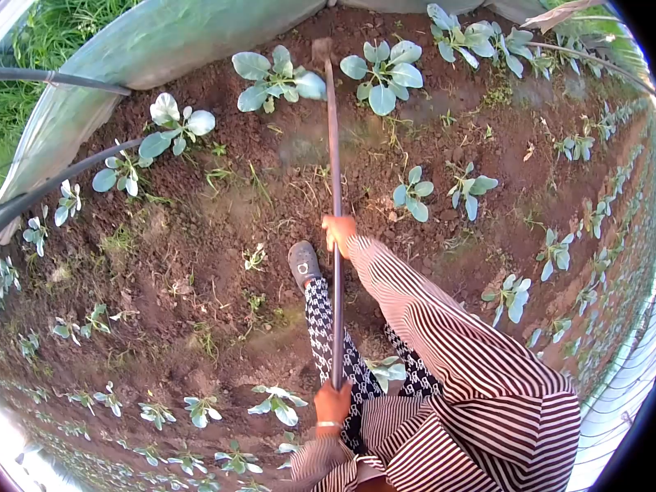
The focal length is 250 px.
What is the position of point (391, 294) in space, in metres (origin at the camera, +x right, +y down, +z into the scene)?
(0.100, 0.076, 0.383)

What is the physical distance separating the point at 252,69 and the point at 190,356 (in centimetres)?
128.1

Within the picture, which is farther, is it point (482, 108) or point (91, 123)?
point (482, 108)

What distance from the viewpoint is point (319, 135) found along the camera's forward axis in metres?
0.915

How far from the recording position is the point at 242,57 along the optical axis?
1.858 feet

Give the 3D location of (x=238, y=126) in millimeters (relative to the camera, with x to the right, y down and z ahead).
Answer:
(-323, -440, 805)

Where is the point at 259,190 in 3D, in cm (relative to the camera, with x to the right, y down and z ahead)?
(-26.3, -21.2, 92.4)

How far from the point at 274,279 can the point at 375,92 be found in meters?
0.809

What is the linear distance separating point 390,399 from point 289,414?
63.7 cm

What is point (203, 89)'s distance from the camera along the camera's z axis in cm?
71.8

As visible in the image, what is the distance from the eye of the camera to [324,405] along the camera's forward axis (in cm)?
42.8

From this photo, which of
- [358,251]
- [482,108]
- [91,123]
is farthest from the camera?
[482,108]

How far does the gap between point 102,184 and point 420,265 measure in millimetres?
1361

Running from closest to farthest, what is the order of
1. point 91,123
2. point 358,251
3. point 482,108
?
point 358,251, point 91,123, point 482,108

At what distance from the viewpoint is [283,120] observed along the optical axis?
86.8 centimetres

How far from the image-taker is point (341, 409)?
421 mm

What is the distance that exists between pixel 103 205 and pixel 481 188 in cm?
158.7

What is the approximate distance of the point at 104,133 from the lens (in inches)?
26.06

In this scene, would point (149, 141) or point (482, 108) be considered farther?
point (482, 108)

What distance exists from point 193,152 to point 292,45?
57.2cm

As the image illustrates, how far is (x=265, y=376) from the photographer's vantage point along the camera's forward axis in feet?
3.401

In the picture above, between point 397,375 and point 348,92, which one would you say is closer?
point 348,92

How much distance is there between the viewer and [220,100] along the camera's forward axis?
2.549 feet
